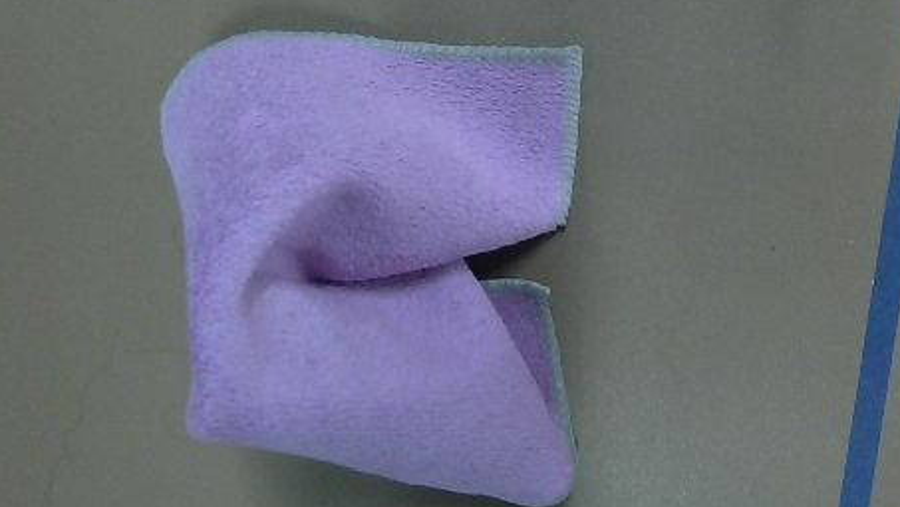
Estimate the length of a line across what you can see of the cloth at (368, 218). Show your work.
Physical size ≈ 13.6 cm
Edges: (364, 471), (371, 40)
Size in pixels = √((371 − 364)² + (471 − 40)²) = 431 px
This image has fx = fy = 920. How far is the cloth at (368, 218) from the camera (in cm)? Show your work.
Depth = focal length × physical size / size in pixels = 920 × 13.6 / 431 = 29.0 cm
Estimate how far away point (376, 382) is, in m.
0.246
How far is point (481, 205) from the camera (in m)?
0.291
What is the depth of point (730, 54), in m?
0.315
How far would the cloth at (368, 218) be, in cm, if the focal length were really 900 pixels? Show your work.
Depth = focal length × physical size / size in pixels = 900 × 13.6 / 431 = 28.4 cm
